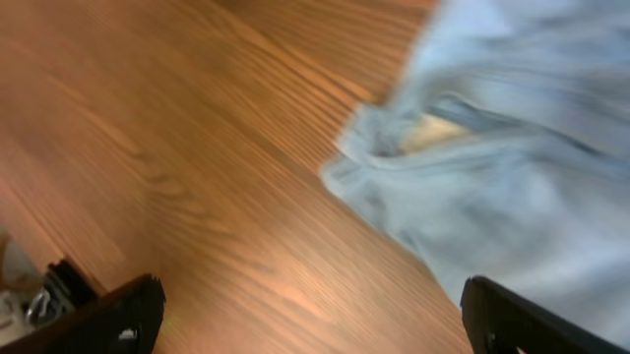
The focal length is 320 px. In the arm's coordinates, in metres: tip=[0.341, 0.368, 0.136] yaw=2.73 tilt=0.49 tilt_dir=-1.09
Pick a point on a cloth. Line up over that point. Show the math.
Cloth: at (502, 203)
Spot straight below the gripper: (391, 202)
Gap right in the image ≈ 0.067 m
Gap up in the image ≈ 0.006 m
Image right, in the arm's axes = (cos(yaw), sin(yaw)) = (cos(2.73), sin(2.73)) = (-0.916, 0.400)
Image up, in the arm's axes = (-sin(yaw), cos(yaw)) = (-0.400, -0.916)
Move = gap right × image right + gap up × image up = 0.067 × (-0.916, 0.400) + 0.006 × (-0.400, -0.916) = (-0.064, 0.021) m
Goal = tip + move = (0.341, 0.368) + (-0.064, 0.021) = (0.277, 0.389) m
Length of the move = √((-0.064)² + 0.021²) = 0.067 m
Lined up before moving (within 0.02 m)? 0.067 ≥ 0.02, so no
